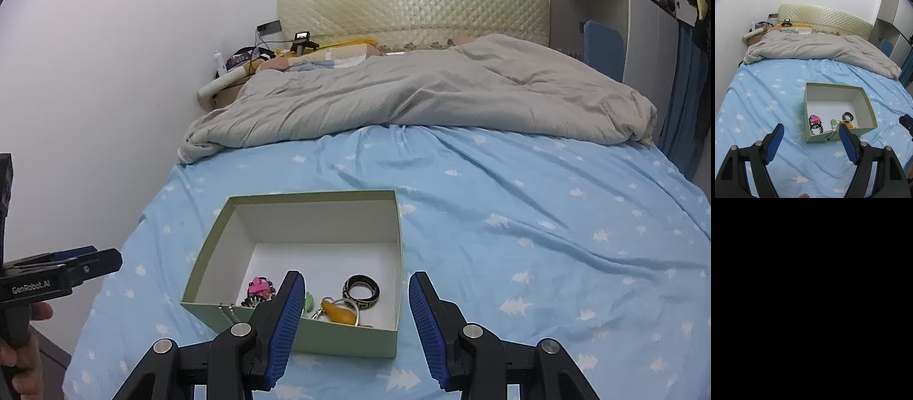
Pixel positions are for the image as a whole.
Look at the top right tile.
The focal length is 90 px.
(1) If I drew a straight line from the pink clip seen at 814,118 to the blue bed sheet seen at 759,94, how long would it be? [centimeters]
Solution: 26.6 centimeters
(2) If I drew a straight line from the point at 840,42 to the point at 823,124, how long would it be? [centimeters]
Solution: 94.7 centimeters
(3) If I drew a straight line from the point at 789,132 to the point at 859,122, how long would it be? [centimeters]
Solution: 28.6 centimeters
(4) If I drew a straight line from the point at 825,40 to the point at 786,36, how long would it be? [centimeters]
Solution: 40.1 centimeters
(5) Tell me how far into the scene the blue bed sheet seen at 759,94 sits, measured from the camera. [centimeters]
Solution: 37.0 centimeters
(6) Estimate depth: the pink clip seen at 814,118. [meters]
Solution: 0.338 meters
